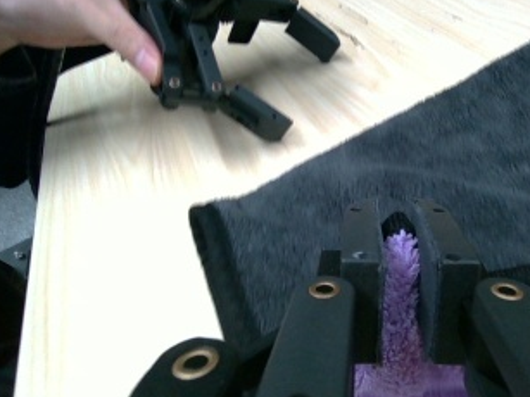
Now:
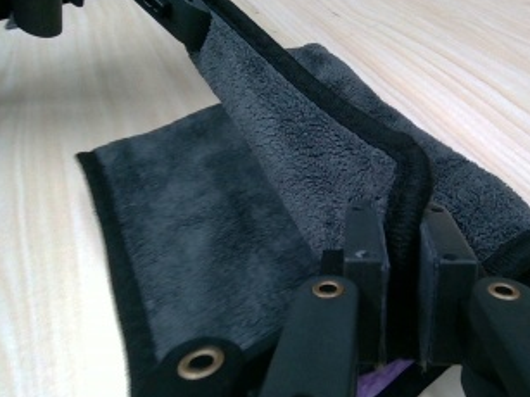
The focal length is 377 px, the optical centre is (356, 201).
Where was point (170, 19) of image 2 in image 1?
moved
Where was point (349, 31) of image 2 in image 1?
[479, 36]
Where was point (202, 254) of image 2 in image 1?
hidden
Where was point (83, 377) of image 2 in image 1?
out of view
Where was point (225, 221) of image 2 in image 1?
hidden
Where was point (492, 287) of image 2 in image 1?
on the gripper
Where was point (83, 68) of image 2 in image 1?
hidden
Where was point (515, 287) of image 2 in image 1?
on the gripper
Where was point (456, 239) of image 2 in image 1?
on the gripper
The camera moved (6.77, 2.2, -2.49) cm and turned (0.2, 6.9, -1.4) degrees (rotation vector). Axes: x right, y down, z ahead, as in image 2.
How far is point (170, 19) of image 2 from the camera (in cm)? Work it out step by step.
In image 1: it moved, so can't triangulate
Depth ≈ 18.4 cm
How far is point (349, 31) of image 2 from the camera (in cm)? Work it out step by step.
In image 1: (479, 36)
Lens distortion: small
With the camera's turn undone = (479, 36) rotated by (-0.2, -6.9, 1.4) degrees = (434, 45)
Disparity in x = 434 − 349 = 85 px
Pixels from centre = 434 − 356 = 78 px
Depth = (focal length × move right − pixels from centre × move ahead) ÷ disparity = (377 × 6.77 − 78 × (-2.49)) ÷ 85 = (2552.29 − (-194.22)) ÷ 85 = 2746.51 ÷ 85 = 32.3 cm
